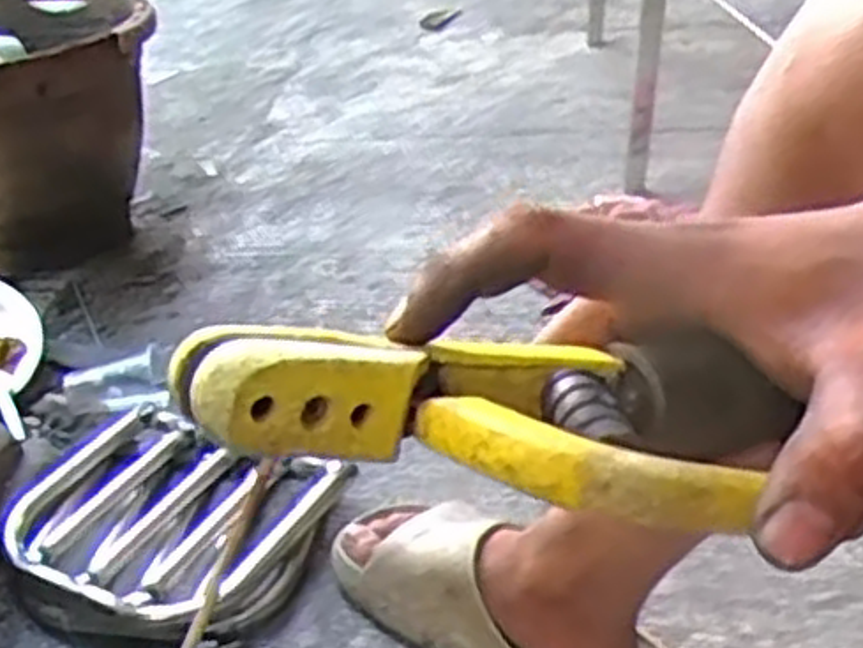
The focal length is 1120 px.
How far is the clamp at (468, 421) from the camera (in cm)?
28.6
